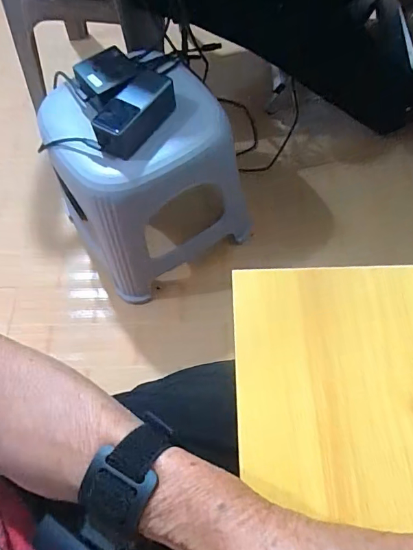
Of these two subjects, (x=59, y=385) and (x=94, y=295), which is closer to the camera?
(x=59, y=385)

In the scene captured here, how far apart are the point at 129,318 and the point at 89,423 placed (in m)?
0.59

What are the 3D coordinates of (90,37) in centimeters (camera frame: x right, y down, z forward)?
(-34.7, -71.0, 125.1)

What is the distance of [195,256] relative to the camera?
0.79m

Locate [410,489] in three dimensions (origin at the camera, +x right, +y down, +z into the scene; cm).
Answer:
(11.5, 12.0, 23.5)

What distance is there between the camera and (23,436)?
22.3 centimetres

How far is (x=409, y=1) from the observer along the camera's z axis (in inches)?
41.14

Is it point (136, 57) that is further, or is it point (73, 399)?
point (136, 57)

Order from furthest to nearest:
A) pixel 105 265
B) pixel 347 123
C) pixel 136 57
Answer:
1. pixel 347 123
2. pixel 105 265
3. pixel 136 57

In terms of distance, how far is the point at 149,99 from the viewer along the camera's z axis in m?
0.59

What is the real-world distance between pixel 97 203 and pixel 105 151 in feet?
0.25

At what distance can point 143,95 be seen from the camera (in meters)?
0.59

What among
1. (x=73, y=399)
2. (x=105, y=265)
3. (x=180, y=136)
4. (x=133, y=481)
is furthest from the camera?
(x=105, y=265)

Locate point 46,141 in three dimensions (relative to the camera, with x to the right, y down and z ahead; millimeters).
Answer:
(-245, -205, 644)

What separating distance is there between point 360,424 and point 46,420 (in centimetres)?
18.1

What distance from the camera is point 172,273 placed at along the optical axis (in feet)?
2.70

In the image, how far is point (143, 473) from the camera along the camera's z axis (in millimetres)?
204

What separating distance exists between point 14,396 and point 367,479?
0.667 feet

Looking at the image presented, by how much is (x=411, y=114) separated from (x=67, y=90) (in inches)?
27.16

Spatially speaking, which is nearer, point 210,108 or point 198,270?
point 210,108

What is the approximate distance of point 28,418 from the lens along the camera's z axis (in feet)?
0.74

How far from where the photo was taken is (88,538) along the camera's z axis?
215mm

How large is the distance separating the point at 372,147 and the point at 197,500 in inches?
35.92
